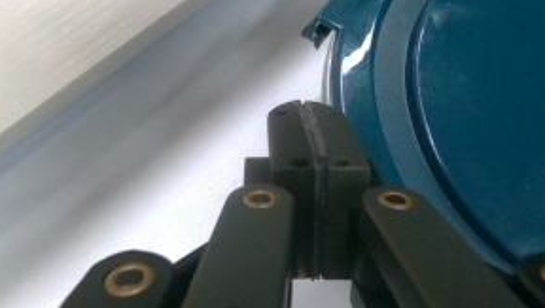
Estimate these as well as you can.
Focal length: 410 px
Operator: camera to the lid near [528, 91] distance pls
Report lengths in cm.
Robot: 12.2
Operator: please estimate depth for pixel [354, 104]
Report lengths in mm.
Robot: 117
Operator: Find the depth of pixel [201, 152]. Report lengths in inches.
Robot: 6.5
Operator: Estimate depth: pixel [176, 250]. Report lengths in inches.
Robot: 6.0
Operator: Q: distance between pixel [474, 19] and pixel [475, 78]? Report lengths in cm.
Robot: 2.0
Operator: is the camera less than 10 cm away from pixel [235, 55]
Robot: No
